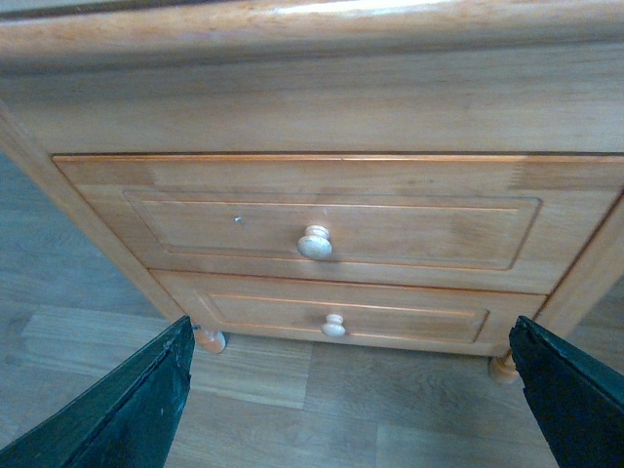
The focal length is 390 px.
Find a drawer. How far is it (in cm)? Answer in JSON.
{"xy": [490, 223], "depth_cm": 25.4}
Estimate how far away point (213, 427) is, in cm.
54.0
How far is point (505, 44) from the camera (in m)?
0.159
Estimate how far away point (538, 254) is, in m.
0.273
